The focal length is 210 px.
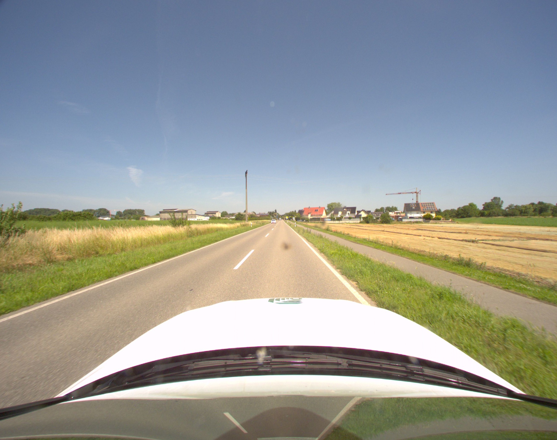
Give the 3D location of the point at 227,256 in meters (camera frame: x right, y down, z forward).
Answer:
(-2.36, 1.58, 8.92)

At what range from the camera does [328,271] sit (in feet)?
20.3

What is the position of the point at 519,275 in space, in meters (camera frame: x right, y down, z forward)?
(7.99, 1.87, 7.03)

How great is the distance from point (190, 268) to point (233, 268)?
1439 mm

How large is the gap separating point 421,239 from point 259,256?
19.7 meters

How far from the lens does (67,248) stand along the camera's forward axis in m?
9.08

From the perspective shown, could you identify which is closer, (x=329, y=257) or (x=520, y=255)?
(x=329, y=257)

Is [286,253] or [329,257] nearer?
[329,257]

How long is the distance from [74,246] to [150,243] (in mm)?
4296

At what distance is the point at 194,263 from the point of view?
7.44 meters

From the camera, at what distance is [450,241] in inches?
759

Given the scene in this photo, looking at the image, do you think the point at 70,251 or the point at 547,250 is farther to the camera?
the point at 547,250

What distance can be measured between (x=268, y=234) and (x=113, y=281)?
15.6 meters

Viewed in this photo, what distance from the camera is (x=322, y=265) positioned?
699cm

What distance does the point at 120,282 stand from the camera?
5372 millimetres

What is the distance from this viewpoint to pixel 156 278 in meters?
5.68

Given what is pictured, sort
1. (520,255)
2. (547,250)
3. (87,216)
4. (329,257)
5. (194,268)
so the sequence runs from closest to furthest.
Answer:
(194,268)
(329,257)
(520,255)
(547,250)
(87,216)

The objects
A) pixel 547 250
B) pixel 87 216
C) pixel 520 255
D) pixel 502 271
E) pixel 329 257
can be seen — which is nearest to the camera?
pixel 329 257

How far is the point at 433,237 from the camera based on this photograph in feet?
79.8

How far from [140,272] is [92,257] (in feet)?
15.3

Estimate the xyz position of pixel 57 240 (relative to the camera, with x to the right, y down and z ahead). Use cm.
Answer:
(-1060, 102, 984)

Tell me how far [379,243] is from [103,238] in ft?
60.6

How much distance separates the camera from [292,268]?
642 cm
